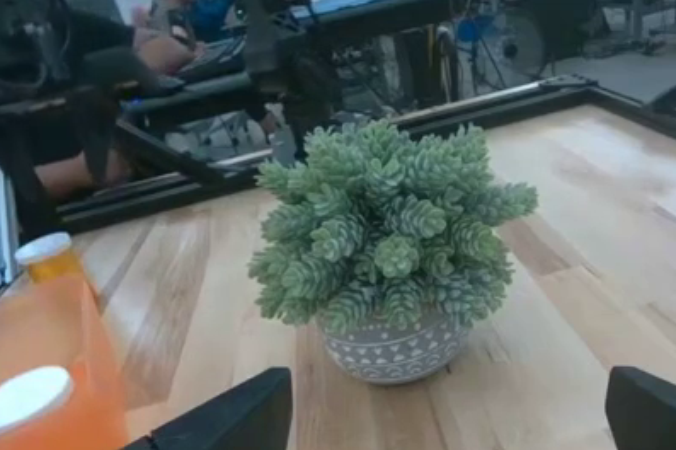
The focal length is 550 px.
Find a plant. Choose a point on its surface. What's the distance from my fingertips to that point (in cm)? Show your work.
Where the fingertips would meet: pixel (451, 386), depth ≈ 10.9 cm
Plant: pixel (387, 249), depth ≈ 26.0 cm
Ahead = object depth - fingertip depth = 26.0 - 10.9 = 15.1 cm
Right of the fingertips ≈ -1.6 cm
Down from the fingertips ≈ -3.8 cm
Straight-line distance = √(ahead² + right² + down²) = √(15.1² + (-1.6)² + (-3.8)²) = 15.7 cm
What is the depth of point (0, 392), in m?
0.282
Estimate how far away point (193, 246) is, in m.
0.584
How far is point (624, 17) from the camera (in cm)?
439.8
